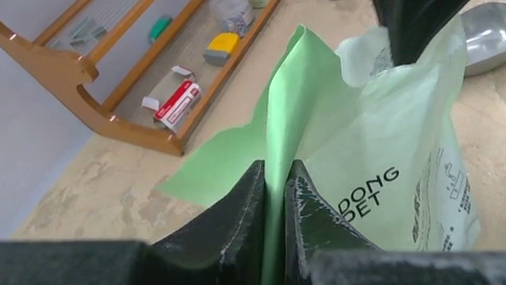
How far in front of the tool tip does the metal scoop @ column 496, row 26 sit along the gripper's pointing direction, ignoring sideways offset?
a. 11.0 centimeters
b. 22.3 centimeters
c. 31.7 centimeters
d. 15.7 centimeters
c
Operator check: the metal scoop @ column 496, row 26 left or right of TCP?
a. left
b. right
b
